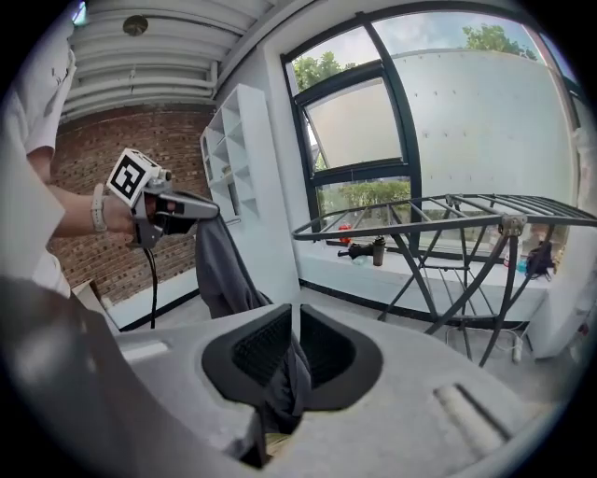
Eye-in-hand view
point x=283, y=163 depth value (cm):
110.6
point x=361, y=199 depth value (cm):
118.4
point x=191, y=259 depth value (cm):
155.6
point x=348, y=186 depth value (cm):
121.9
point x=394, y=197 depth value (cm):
98.7
